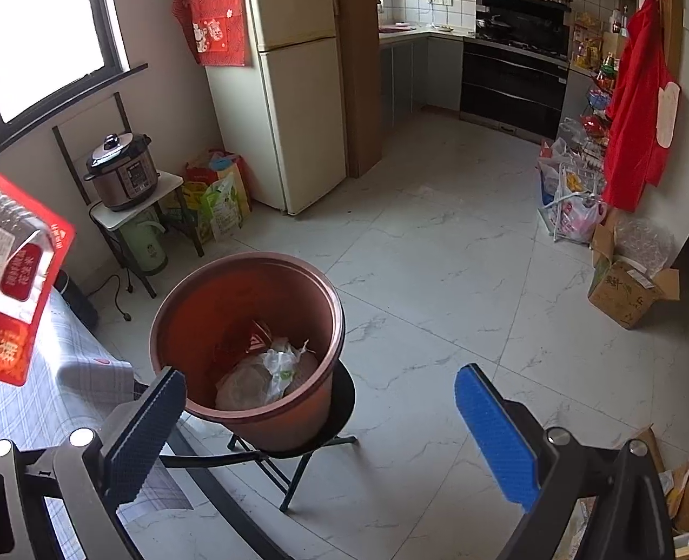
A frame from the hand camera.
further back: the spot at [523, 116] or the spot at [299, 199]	The spot at [523, 116]
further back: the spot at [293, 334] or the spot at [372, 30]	The spot at [372, 30]
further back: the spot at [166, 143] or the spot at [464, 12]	The spot at [464, 12]
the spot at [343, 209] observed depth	1.8m
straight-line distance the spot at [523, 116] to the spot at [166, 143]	2.7m
